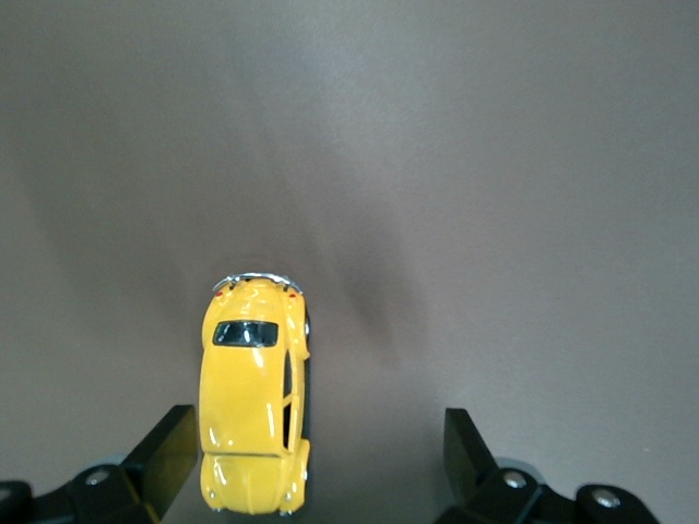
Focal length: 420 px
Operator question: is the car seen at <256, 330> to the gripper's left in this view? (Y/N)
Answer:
Y
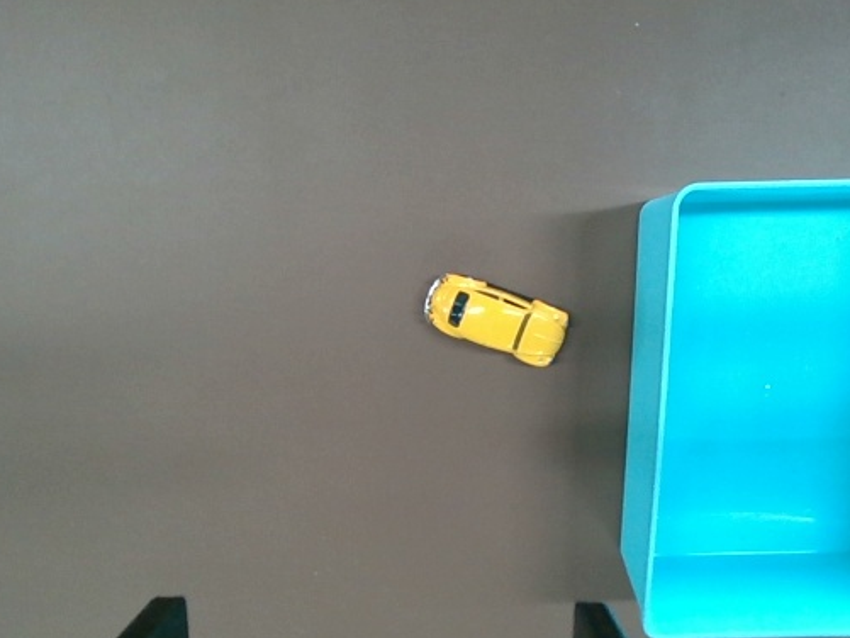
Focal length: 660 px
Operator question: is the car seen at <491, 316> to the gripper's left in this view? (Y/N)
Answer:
N
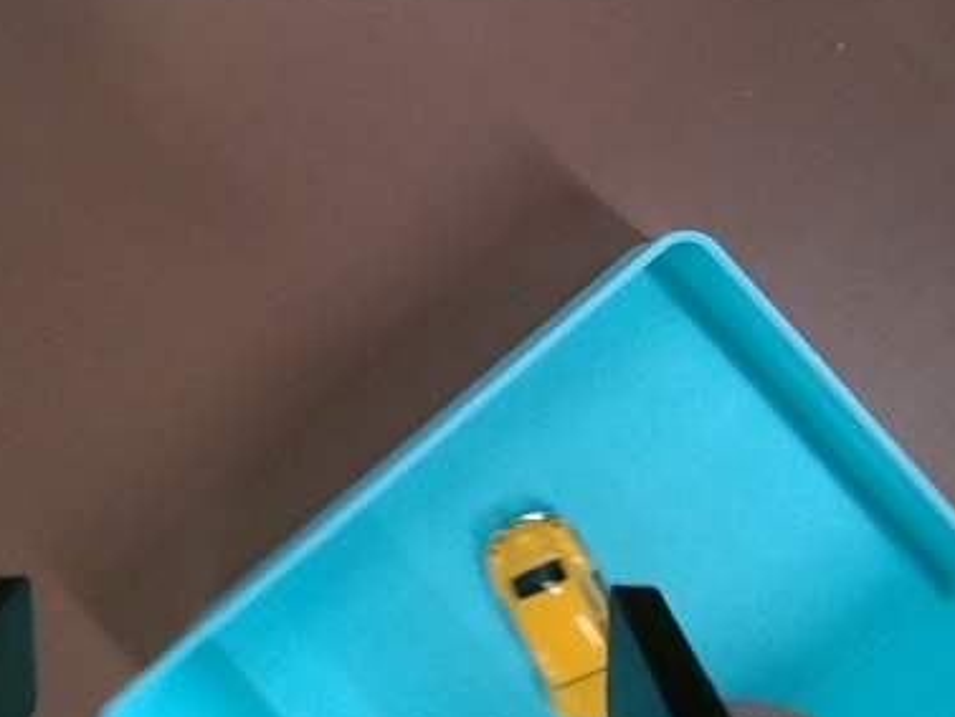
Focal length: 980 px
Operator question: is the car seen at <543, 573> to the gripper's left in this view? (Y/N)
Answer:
N
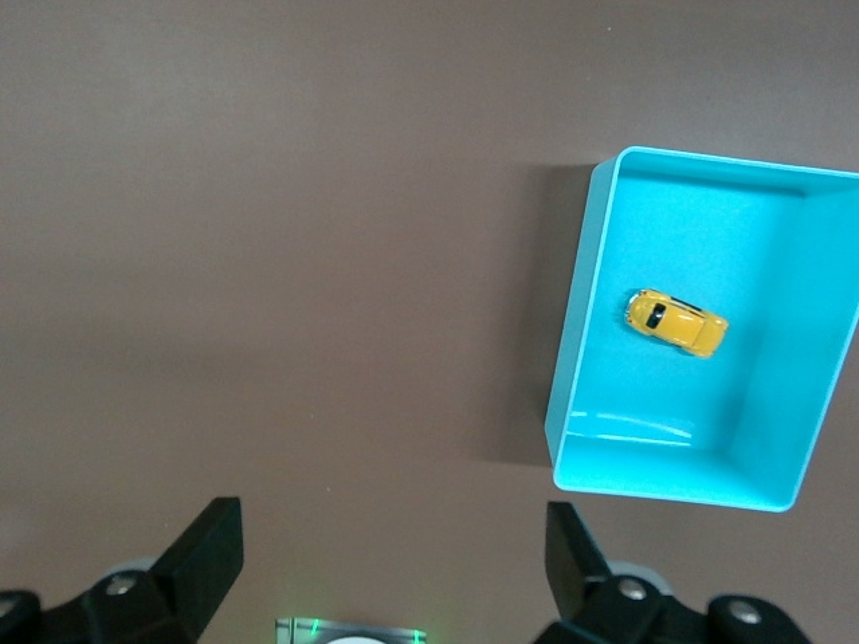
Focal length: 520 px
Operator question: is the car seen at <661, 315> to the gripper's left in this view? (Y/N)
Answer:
N
